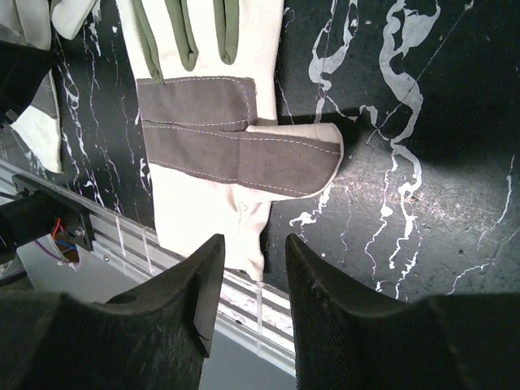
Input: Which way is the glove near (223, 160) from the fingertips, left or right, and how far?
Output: 1.0 in left
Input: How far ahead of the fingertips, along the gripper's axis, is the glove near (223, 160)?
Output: 3.5 in
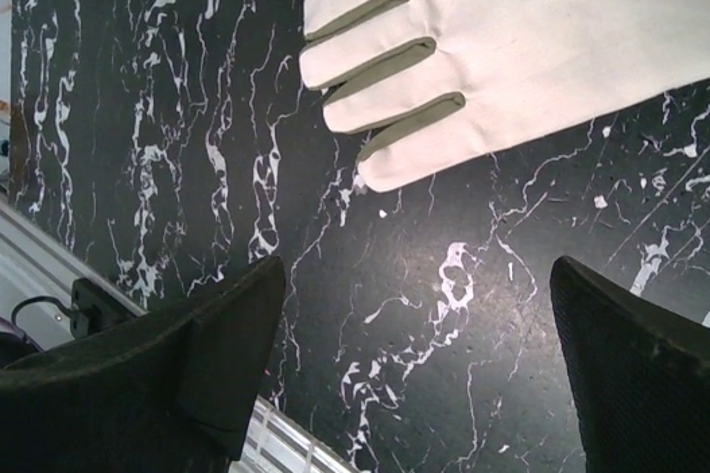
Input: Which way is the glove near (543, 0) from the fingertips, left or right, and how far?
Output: 2.3 in right
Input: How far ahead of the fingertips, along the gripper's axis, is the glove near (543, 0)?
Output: 6.3 in
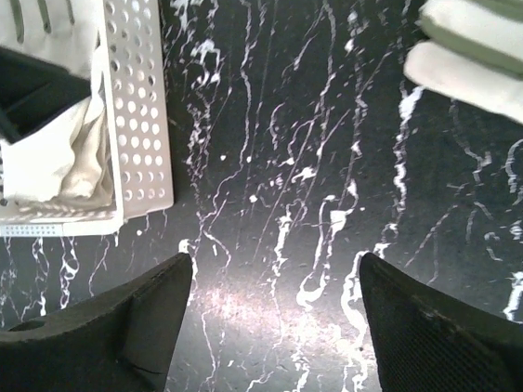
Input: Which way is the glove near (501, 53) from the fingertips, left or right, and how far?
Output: 6.1 in right
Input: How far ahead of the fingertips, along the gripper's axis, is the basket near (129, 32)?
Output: 9.0 in
